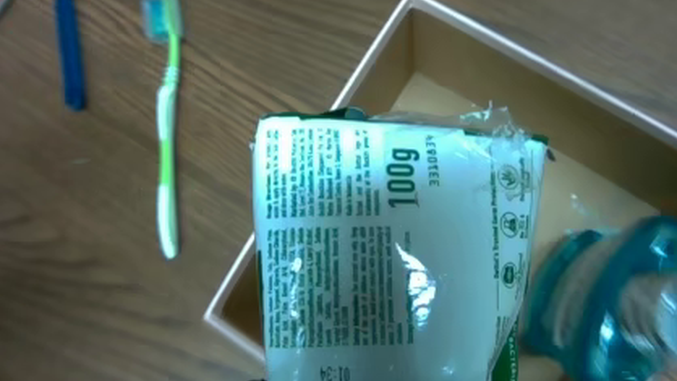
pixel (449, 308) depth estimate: 0.080 metres
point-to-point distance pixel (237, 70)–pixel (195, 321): 0.174 metres
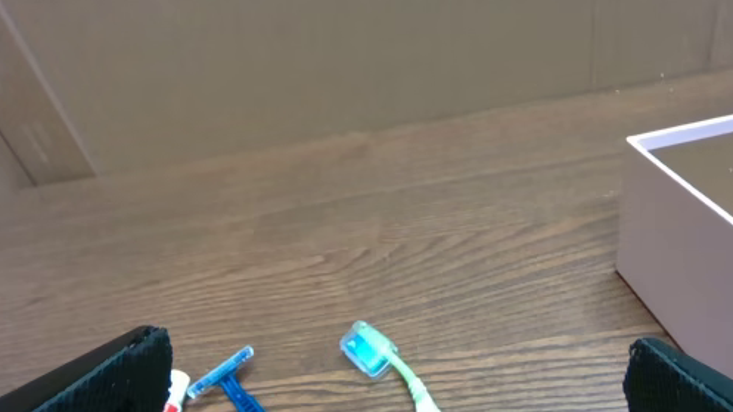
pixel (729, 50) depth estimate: 0.543 metres
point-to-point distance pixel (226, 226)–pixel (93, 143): 0.281 metres
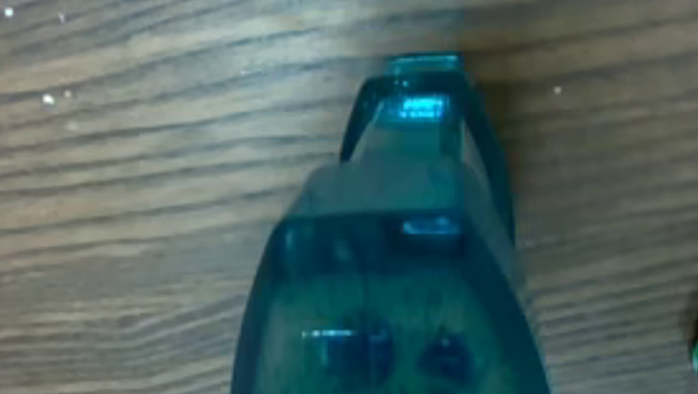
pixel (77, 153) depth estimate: 0.220 metres
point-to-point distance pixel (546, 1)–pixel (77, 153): 0.126 metres
